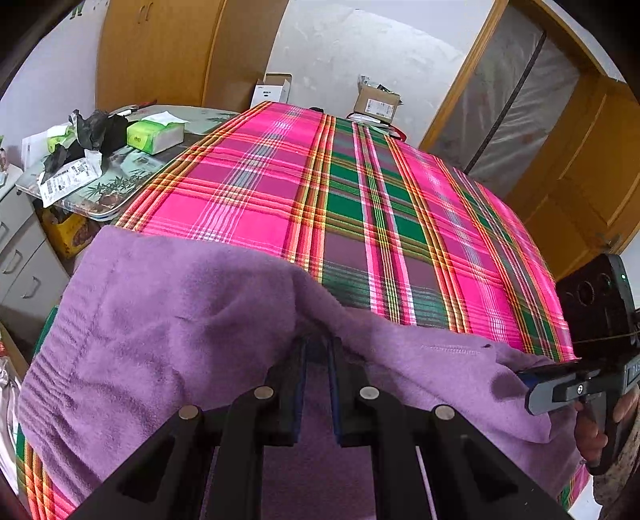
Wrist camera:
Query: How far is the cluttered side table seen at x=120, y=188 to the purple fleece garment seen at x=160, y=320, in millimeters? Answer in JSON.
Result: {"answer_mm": 420}
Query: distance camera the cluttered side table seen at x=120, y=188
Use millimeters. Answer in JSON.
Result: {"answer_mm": 324}
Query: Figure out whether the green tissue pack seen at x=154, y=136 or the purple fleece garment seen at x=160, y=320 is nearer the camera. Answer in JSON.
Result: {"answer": "purple fleece garment"}
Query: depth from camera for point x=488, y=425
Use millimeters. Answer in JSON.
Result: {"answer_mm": 106}
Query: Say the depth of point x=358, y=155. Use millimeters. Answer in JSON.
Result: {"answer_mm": 345}
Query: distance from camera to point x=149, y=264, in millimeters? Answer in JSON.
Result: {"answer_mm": 100}
